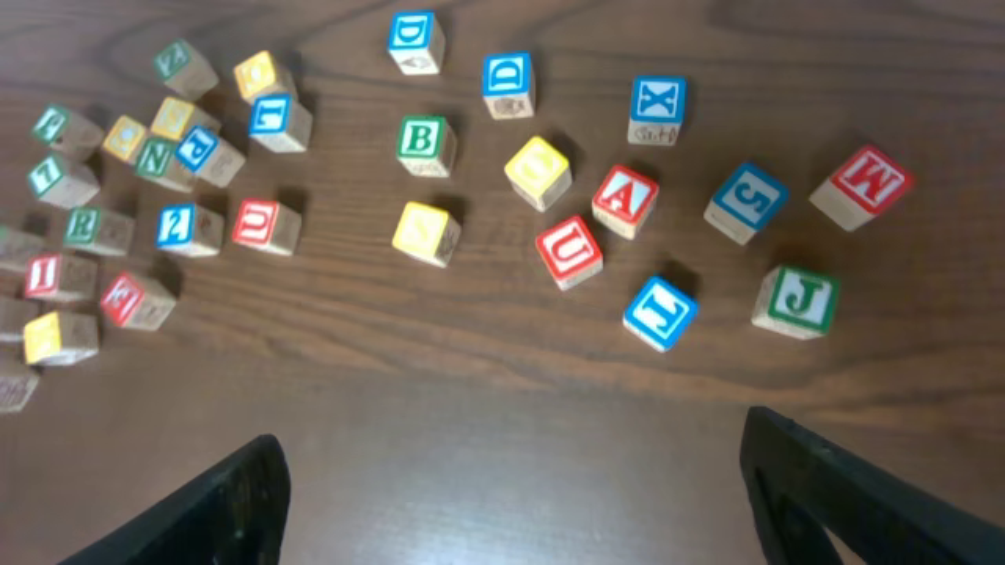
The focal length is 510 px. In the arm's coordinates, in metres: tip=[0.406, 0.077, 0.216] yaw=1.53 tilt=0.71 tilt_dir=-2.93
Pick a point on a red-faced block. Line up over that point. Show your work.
Red-faced block: pixel (567, 245)
Where the gripper would land: (574, 431)
Gap right in the image ≈ 0.002 m
Gap up in the image ≈ 0.106 m
Image right, in the arm's axes = (cos(yaw), sin(yaw)) = (cos(1.53), sin(1.53)) = (0.041, 0.999)
Image up, in the arm's axes = (-sin(yaw), cos(yaw)) = (-0.999, 0.041)
Move = gap right · image right + gap up · image up = 0.002 · (0.041, 0.999) + 0.106 · (-0.999, 0.041) = (-0.106, 0.006) m
Target = tip + move = (0.406, 0.077) + (-0.106, 0.006) = (0.300, 0.083) m
Distance to move = √((-0.106)² + 0.006²) = 0.106 m
Already lined up (within 0.02 m)? 0.106 ≥ 0.02, so no
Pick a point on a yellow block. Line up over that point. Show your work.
Yellow block: pixel (424, 222)
Where the gripper would land: (574, 431)
Gap right in the image ≈ -0.087 m
Gap up in the image ≈ 0.127 m
Image right, in the arm's axes = (cos(yaw), sin(yaw)) = (cos(1.53), sin(1.53)) = (0.041, 0.999)
Image up, in the arm's axes = (-sin(yaw), cos(yaw)) = (-0.999, 0.041)
Move = gap right · image right + gap up · image up = -0.087 · (0.041, 0.999) + 0.127 · (-0.999, 0.041) = (-0.130, -0.082) m
Target = tip + move = (0.406, 0.077) + (-0.130, -0.082) = (0.276, -0.005) m
Distance to move = √((-0.130)² + (-0.082)²) = 0.154 m
Already lined up (within 0.02 m)? 0.154 ≥ 0.02, so no
